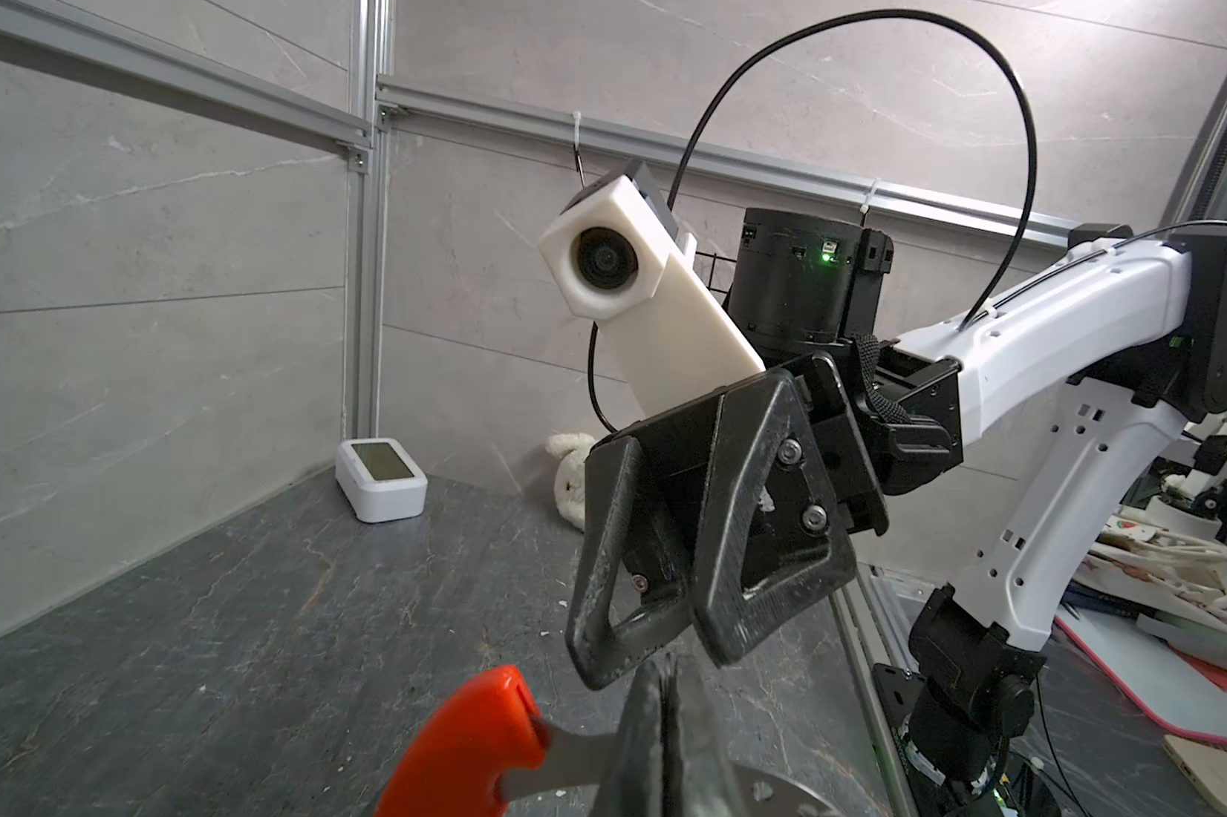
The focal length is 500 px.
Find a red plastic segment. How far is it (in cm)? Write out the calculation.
Pixel: (444, 796)
Edge pixels: (404, 755), (505, 810)
Span in the image = √((505 - 404)² + (810 - 755)²) = 115 px
Physical span ≈ 2.5 cm
Depth = focal length × physical span / span in the image = 500 × 2.5 / 115 = 10.9 cm
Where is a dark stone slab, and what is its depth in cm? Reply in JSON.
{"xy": [187, 725], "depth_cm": 35.0}
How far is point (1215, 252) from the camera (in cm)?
29.5
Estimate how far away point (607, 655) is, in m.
0.123
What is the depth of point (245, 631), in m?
0.427
